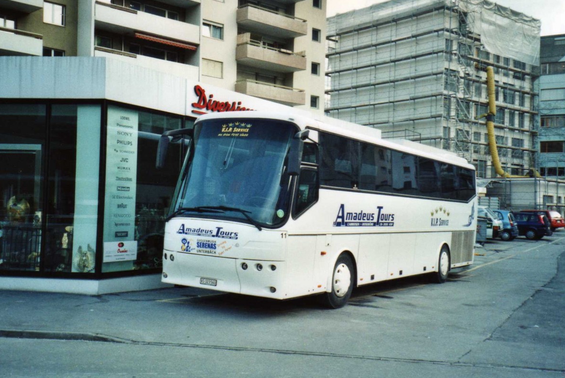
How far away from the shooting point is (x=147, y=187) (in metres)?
12.4

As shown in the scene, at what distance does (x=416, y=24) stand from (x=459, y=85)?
7623 millimetres

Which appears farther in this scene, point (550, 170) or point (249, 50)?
point (550, 170)

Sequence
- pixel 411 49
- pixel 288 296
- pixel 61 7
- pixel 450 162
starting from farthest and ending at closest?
pixel 411 49 → pixel 61 7 → pixel 450 162 → pixel 288 296

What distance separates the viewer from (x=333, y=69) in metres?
67.3

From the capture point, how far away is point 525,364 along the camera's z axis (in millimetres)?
7136

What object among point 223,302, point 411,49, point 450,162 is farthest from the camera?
point 411,49

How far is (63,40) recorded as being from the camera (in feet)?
108

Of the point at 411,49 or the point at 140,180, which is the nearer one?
the point at 140,180

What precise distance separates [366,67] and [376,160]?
53.8 m

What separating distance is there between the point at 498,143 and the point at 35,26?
161 feet

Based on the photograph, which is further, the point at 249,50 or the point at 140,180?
the point at 249,50

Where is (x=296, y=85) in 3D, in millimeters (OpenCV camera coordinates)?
(1030, -7436, 44199)

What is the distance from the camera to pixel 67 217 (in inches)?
445

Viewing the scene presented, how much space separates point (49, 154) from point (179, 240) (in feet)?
11.3

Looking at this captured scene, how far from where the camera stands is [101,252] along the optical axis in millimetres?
11234

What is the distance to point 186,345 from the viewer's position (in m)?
7.49

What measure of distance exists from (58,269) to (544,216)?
3444 cm

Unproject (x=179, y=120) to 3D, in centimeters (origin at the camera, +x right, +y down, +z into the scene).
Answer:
(-218, -145, 1307)

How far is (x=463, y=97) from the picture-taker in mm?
58351

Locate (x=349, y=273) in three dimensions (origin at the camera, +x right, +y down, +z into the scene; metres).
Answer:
(1.21, 1.52, 11.07)

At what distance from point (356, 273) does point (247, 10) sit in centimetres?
3172

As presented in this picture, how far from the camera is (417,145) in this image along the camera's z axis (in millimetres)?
27204
